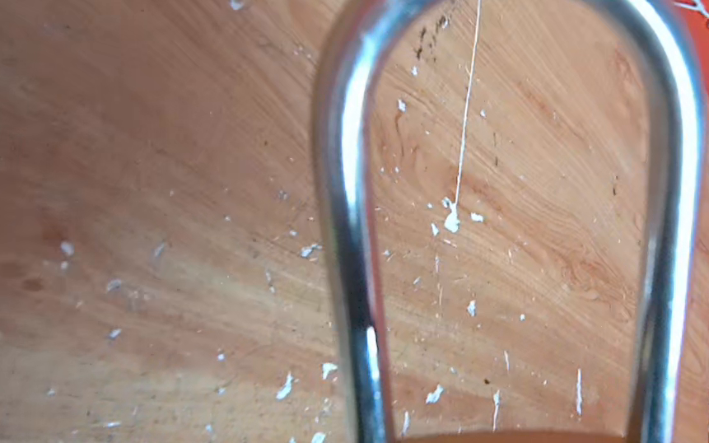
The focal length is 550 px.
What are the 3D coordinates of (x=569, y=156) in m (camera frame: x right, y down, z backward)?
(0.149, -0.043, -0.360)

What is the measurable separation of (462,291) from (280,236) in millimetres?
106

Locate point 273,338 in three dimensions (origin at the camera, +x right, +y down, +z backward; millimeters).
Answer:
(-24, 36, -203)

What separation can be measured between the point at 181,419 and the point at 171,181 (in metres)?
0.065

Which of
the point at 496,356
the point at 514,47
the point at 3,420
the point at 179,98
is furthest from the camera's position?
the point at 514,47

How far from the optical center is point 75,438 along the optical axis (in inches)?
6.51

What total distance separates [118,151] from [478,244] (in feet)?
0.558

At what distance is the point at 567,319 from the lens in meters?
0.349

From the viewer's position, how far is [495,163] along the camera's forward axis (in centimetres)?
29.6

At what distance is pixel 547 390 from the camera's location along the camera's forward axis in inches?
12.86

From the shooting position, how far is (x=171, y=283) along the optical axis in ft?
0.595

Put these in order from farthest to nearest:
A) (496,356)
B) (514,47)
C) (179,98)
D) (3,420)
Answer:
1. (514,47)
2. (496,356)
3. (179,98)
4. (3,420)

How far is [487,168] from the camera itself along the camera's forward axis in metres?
0.291

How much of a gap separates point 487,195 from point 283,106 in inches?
5.06

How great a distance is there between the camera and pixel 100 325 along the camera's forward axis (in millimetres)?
169

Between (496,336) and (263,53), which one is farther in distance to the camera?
(496,336)

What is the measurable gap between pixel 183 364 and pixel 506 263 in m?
0.178

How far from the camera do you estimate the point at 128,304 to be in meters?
0.174

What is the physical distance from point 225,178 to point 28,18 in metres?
0.061

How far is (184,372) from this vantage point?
0.183 metres

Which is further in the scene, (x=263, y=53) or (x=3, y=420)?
(x=263, y=53)

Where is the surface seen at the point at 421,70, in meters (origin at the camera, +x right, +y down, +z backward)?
(0.033, -0.066, -0.257)

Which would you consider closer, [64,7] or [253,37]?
[64,7]
